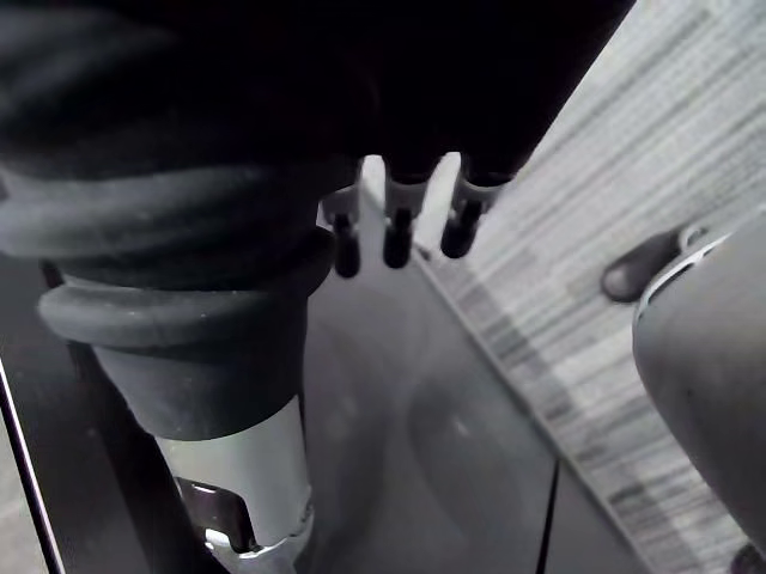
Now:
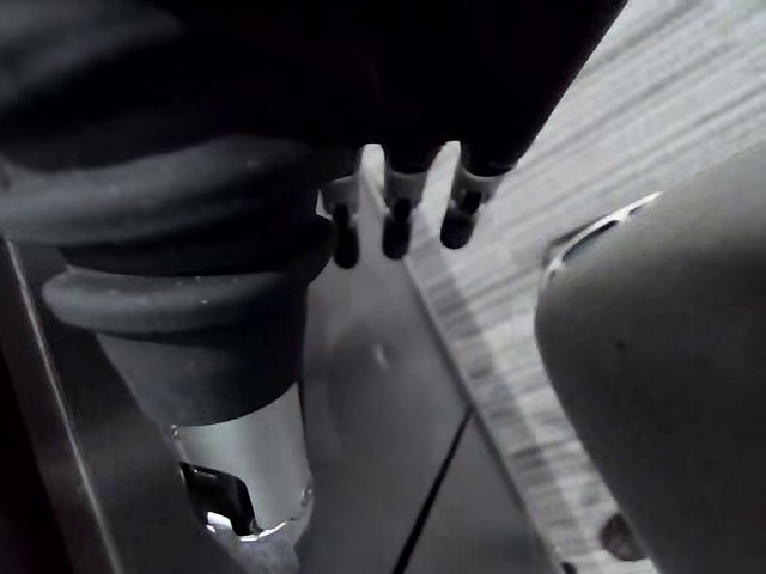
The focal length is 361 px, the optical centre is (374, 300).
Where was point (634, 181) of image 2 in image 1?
[680, 196]
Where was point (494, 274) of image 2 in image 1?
[552, 309]
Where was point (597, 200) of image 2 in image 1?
[645, 221]
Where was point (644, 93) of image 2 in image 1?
[669, 113]
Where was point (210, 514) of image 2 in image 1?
on the gripper
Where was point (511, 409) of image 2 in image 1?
[600, 447]
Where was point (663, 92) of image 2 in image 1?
[688, 108]
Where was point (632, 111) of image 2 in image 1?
[660, 131]
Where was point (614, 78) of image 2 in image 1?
[634, 105]
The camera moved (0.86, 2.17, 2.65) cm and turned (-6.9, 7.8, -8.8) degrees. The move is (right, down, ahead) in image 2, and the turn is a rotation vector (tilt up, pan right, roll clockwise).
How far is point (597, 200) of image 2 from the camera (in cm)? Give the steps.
In image 1: (645, 221)
Lens distortion: small
With the camera's turn undone = (645, 221) rotated by (6.9, -7.8, 8.8) degrees = (592, 220)
Shift in y = 220 - 200 = 20 px
Pixels from centre = 220 - 300 = -80 px
Depth = (focal length · move down - pixels from centre · move ahead) / shift = (361 · 2.17 - (-80) · 2.65) / 20 = (783.37 - (-212)) / 20 = 995.37 / 20 = 49.8 cm
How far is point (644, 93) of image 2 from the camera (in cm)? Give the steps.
In image 1: (669, 113)
Lens distortion: small
With the camera's turn undone = (669, 113) rotated by (6.9, -7.8, 8.8) degrees = (636, 120)
Shift in y = 120 - 93 = 27 px
Pixels from centre = 120 - 300 = -180 px
Depth = (focal length · move down - pixels from centre · move ahead) / shift = (361 · 2.17 - (-180) · 2.65) / 27 = (783.37 - (-477)) / 27 = 1260.37 / 27 = 46.7 cm
